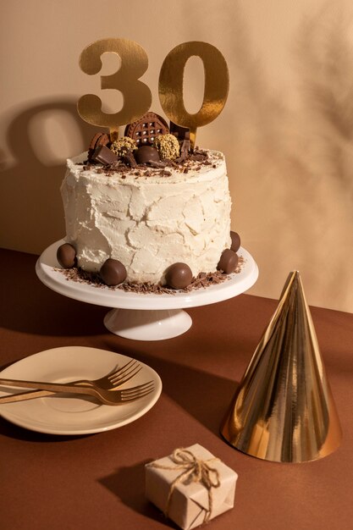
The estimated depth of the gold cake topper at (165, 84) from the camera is 44.9 in.
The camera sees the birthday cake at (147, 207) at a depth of 41.6 in.
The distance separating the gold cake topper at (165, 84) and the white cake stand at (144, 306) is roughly 10.4 in.
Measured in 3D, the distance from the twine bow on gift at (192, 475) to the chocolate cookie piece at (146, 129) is 17.5 in.
